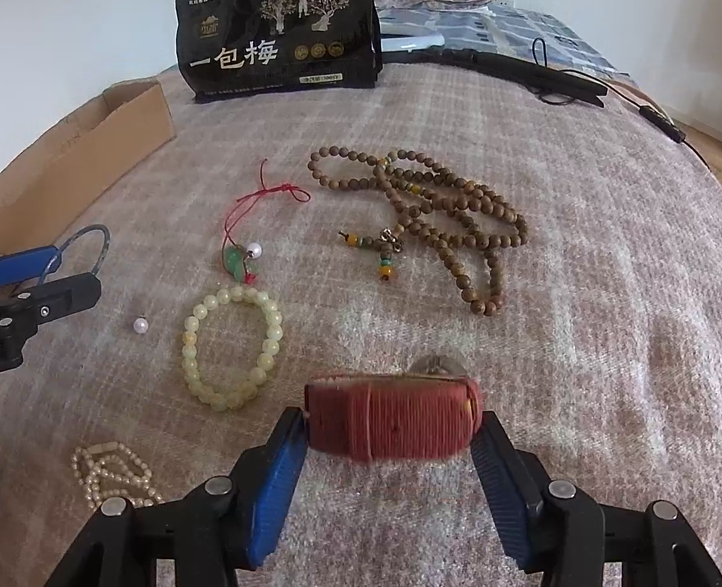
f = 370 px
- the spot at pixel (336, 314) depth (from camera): 17 centimetres
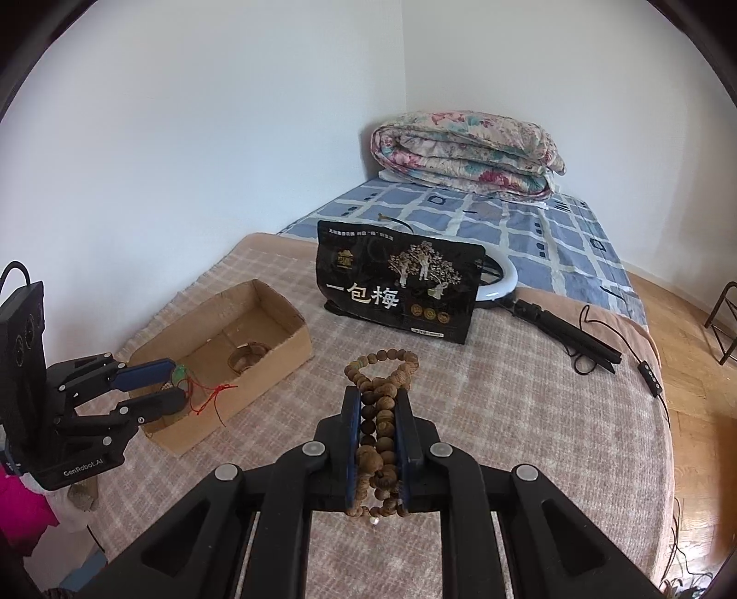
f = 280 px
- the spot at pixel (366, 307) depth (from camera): 42 centimetres
